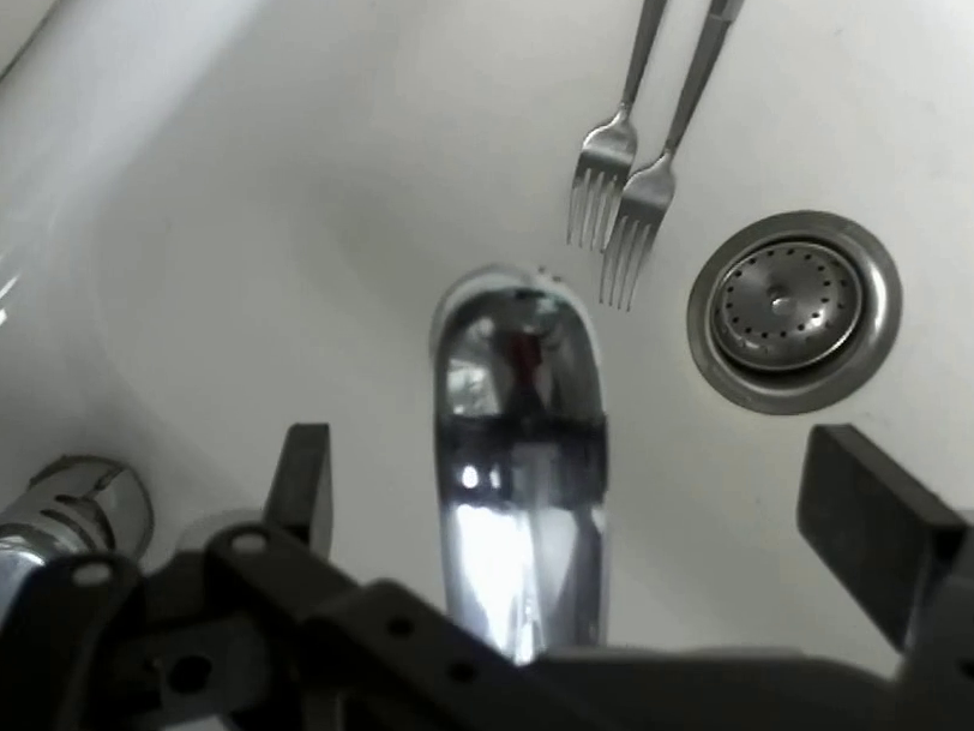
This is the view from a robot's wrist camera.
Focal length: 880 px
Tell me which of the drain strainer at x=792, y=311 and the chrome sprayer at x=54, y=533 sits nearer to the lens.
The chrome sprayer.
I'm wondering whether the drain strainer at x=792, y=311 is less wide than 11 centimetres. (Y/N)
Y.
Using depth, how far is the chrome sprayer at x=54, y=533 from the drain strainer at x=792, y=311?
Around 15.6 inches.
